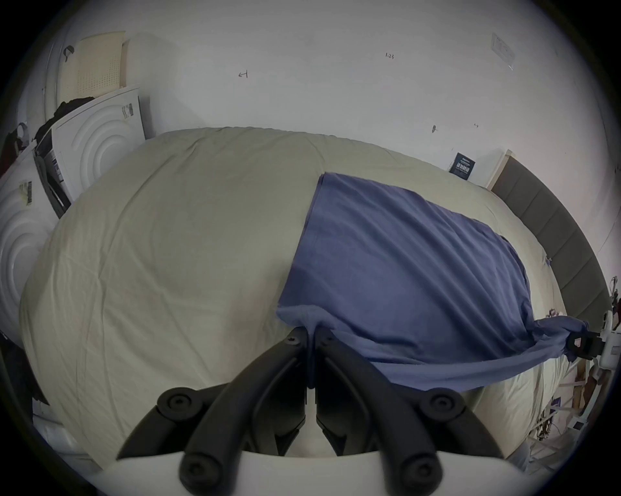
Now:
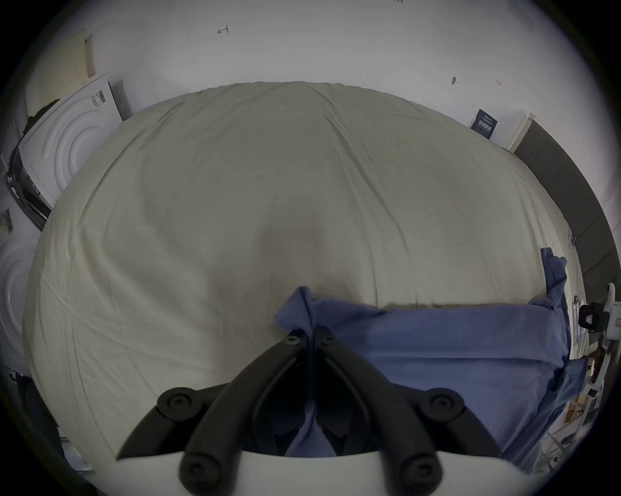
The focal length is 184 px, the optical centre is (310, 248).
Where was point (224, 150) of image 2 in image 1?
[247, 190]
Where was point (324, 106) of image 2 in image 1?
[317, 160]
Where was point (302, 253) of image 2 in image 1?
[294, 255]
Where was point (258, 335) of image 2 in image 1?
[266, 293]
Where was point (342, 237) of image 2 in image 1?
[317, 248]
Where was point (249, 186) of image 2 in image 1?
[264, 216]
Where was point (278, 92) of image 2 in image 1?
[284, 143]
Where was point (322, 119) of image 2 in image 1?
[314, 172]
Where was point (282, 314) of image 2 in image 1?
[281, 282]
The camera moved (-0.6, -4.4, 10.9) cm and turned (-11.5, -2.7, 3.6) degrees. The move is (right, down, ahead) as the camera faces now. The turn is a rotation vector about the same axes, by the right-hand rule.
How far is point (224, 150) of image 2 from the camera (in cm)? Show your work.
Match in image 1: (247, 190)
Lens distortion: too large to triangulate
Depth by eye ≈ 20.0 cm
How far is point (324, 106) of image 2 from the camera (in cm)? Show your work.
Match in image 1: (317, 160)
Lens distortion: too large to triangulate
Depth by eye ≈ 30.1 cm
